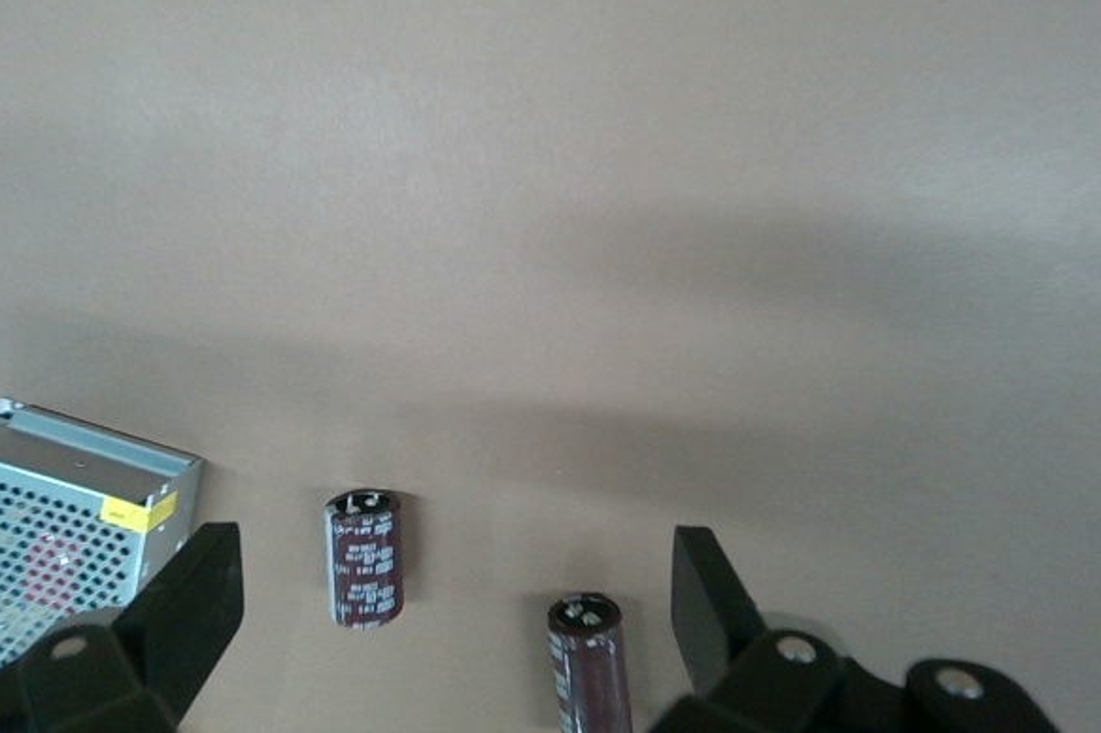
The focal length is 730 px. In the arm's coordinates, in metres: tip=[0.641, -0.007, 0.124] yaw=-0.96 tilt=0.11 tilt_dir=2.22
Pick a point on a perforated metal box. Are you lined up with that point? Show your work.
Perforated metal box: pixel (46, 514)
Spot straight below the gripper: (514, 411)
Error right in the image: about -0.182 m
Error up in the image: about -0.035 m
Image right, in the arm's axes = (cos(yaw), sin(yaw)) = (cos(-0.96), sin(-0.96)) = (0.574, -0.819)
Image up, in the arm's axes = (-sin(yaw), cos(yaw)) = (0.819, 0.574)
Move = error right * image right + error up * image up = -0.182 * (0.574, -0.819) + (-0.035) * (0.819, 0.574) = (-0.133, 0.129) m
New position = tip + move = (0.641, -0.007) + (-0.133, 0.129) = (0.508, 0.122) m
Distance to move = sqrt((-0.133)^2 + 0.129^2) = 0.185 m
Lined up (within 0.02 m)? 0.185 >= 0.02, so no
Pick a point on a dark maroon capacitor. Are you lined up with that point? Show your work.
Dark maroon capacitor: pixel (582, 620)
Spot straight below the gripper: (514, 411)
Error right in the image: about 0.027 m
Error up in the image: about -0.080 m
Image right, in the arm's axes = (cos(yaw), sin(yaw)) = (cos(-0.96), sin(-0.96)) = (0.574, -0.819)
Image up, in the arm's axes = (-sin(yaw), cos(yaw)) = (0.819, 0.574)
Move = error right * image right + error up * image up = 0.027 * (0.574, -0.819) + (-0.080) * (0.819, 0.574) = (-0.050, -0.068) m
New position = tip + move = (0.641, -0.007) + (-0.050, -0.068) = (0.591, -0.075) m
Distance to move = sqrt((-0.050)^2 + (-0.068)^2) = 0.084 m
Lined up (within 0.02 m)? 0.084 >= 0.02, so no
